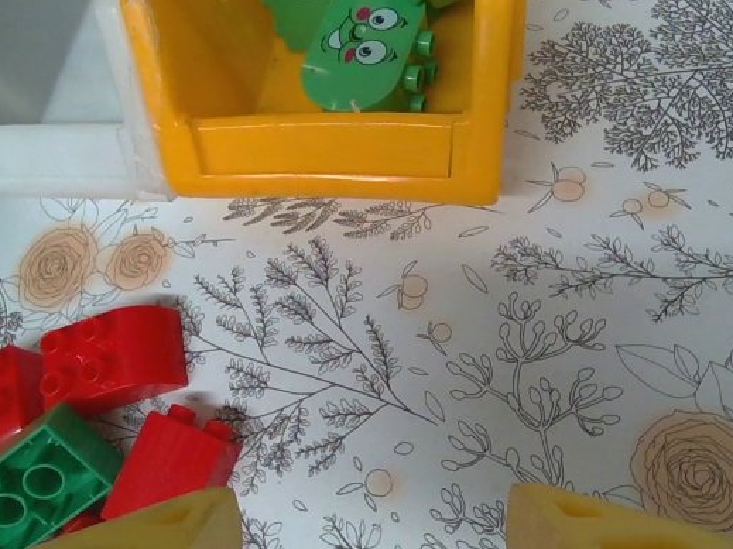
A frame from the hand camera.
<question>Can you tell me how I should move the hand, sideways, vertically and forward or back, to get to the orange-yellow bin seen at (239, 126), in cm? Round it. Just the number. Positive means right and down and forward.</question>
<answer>(-4, -5, 12)</answer>
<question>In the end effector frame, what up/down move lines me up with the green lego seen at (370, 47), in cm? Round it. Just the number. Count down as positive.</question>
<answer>-7</answer>
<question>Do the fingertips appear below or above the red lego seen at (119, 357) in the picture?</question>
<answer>below</answer>
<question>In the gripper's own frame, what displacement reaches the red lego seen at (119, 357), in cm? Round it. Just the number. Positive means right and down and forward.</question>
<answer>(-9, 3, 10)</answer>
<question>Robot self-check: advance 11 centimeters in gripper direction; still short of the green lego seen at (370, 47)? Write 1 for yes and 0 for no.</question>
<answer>1</answer>
